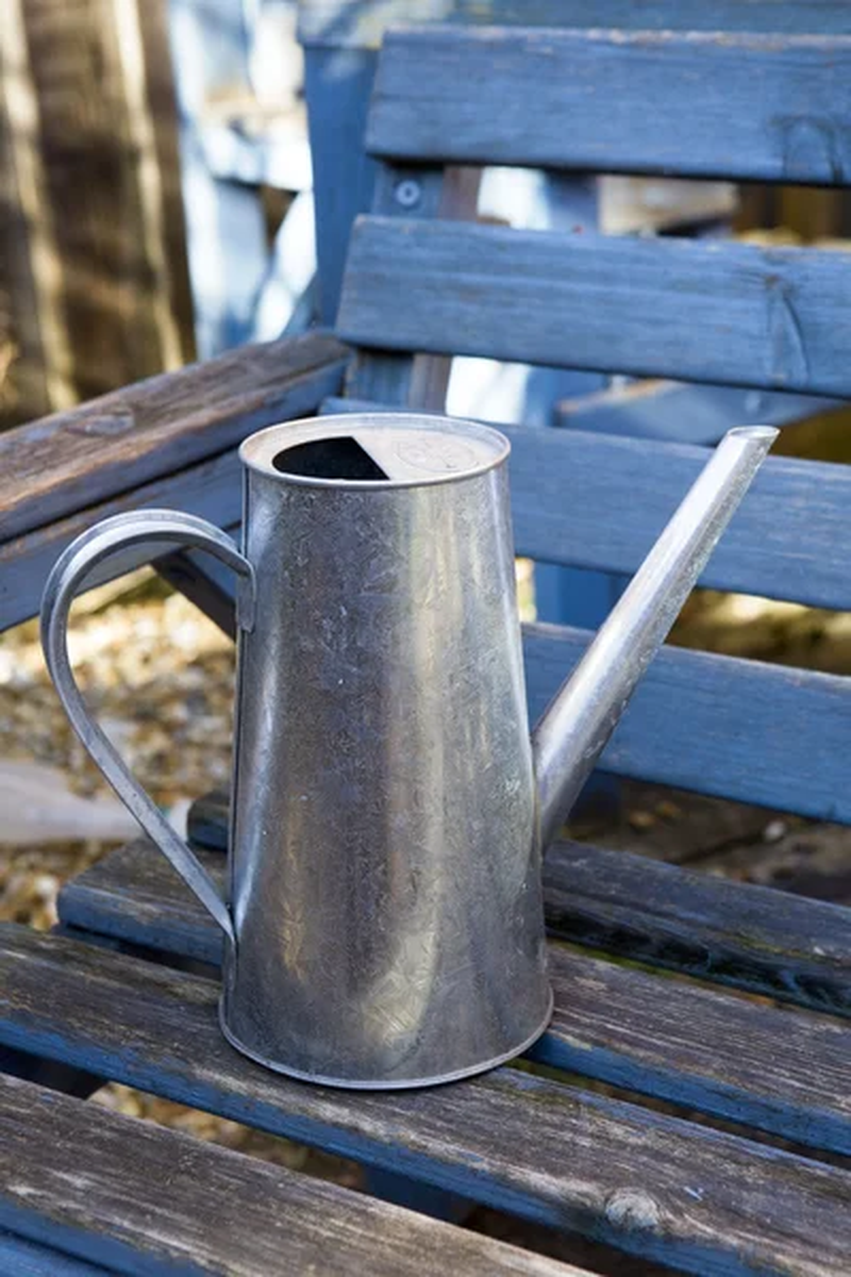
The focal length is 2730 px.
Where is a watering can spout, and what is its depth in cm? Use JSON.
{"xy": [639, 626], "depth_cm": 120.3}
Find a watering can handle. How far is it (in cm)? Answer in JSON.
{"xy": [67, 682], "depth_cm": 110.3}
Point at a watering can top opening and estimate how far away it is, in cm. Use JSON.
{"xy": [375, 450], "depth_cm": 115.2}
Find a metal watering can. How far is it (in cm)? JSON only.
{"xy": [394, 741], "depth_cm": 112.1}
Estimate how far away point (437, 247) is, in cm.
148.3
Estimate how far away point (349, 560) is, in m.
1.105
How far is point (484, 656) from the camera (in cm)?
113.7
